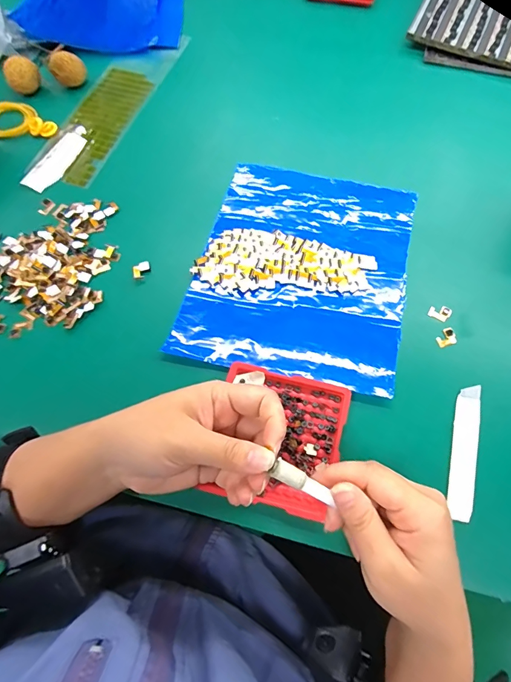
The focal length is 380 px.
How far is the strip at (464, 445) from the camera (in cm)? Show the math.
Edge pixels: (469, 387), (458, 522)
Physical size: about 10.6 cm
Size in pixels = sqrt((469 - 458)^2 + (522 - 387)^2) = 135 px
Depth = focal length * physical size / size in pixels = 380 * 10.6 / 135 = 29.8 cm
